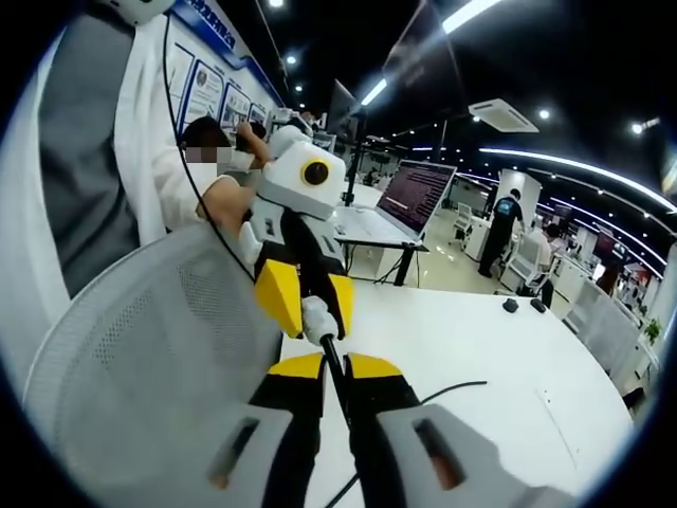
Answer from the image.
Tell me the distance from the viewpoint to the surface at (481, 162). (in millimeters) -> ~4633 millimeters
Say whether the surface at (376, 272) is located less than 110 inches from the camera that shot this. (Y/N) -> Y
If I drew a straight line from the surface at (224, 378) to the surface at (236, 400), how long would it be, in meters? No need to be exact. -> ~0.04 meters
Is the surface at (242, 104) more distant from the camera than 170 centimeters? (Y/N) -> Y
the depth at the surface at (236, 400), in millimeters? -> ~224 millimeters
